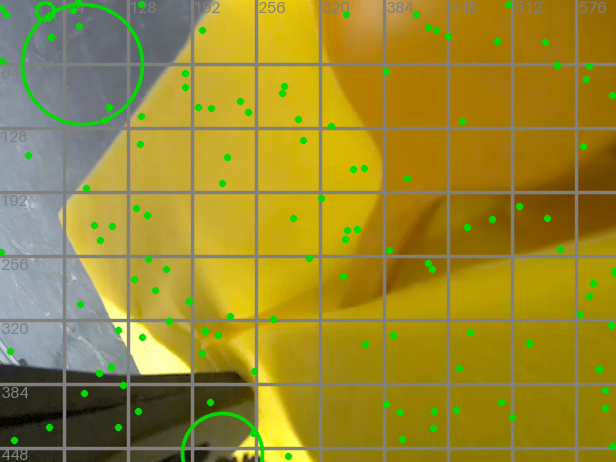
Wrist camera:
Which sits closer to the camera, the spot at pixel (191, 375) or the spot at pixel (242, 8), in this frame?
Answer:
The spot at pixel (242, 8)
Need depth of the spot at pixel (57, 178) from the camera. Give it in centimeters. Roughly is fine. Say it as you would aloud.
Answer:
Sixteen centimetres
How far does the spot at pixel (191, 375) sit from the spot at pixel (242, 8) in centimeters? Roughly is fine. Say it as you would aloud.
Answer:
Eight centimetres
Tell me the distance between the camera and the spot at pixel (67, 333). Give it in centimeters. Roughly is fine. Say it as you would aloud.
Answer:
Twenty-three centimetres
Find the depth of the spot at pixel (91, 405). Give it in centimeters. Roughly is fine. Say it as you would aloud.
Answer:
Ten centimetres
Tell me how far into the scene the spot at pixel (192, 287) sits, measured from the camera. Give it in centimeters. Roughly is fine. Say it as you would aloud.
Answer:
Twelve centimetres
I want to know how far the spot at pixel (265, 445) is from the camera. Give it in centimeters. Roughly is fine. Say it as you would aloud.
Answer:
Twelve centimetres
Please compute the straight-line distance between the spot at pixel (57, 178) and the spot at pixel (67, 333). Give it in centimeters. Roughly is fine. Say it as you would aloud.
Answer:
Ten centimetres
